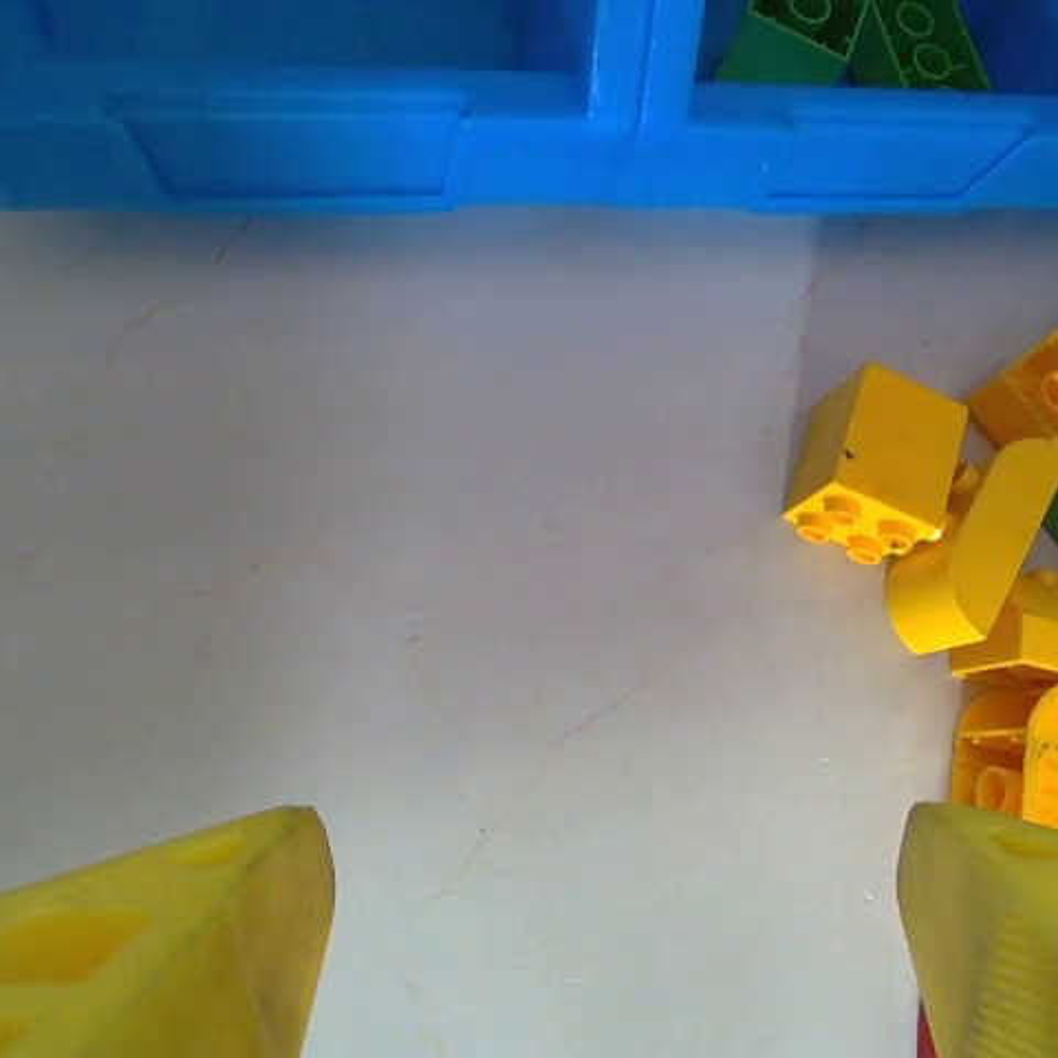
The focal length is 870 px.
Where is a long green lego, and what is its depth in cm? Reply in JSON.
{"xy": [792, 42], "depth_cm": 23.6}
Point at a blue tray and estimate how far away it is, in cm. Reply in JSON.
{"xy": [38, 104], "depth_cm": 17.0}
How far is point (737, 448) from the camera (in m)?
0.250
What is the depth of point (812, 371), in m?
0.262
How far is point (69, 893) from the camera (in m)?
0.072
